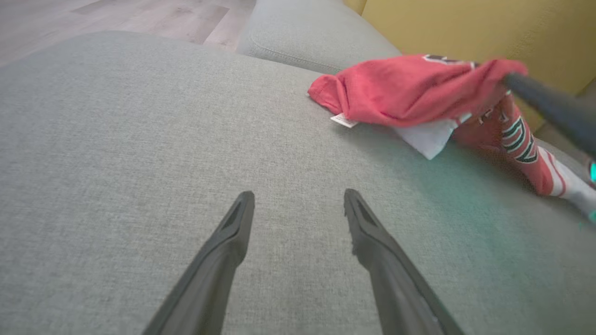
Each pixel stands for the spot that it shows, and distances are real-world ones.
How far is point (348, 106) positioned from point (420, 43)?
78.0 centimetres

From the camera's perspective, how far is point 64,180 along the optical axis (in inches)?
5.58

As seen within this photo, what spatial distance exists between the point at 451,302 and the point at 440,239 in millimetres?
49

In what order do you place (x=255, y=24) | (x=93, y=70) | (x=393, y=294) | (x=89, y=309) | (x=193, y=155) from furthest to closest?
(x=255, y=24) → (x=93, y=70) → (x=193, y=155) → (x=89, y=309) → (x=393, y=294)

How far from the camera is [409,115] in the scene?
0.708 ft

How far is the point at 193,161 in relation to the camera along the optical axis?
17.5 centimetres

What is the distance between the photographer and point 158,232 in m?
0.136

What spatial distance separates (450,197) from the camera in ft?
0.730

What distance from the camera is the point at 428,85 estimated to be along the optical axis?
206 mm

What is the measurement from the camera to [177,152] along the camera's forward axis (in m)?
0.177

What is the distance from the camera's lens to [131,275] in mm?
120

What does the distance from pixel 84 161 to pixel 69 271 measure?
0.079 meters

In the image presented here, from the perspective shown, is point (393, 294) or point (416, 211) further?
point (416, 211)

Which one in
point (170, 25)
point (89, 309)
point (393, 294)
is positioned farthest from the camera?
point (170, 25)

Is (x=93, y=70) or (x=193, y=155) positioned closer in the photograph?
(x=193, y=155)

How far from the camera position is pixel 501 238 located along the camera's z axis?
0.205 m

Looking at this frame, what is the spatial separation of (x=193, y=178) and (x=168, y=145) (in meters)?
0.040

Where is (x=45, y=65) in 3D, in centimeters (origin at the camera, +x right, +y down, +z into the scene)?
(-26.7, -11.8, 22.5)

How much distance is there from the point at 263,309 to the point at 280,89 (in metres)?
0.245

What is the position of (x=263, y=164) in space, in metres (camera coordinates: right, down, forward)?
(-0.028, -0.010, 0.190)

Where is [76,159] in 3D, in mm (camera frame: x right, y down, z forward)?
(-154, -12, 153)

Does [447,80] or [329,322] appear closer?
[329,322]

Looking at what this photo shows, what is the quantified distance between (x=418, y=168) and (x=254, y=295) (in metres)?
0.203
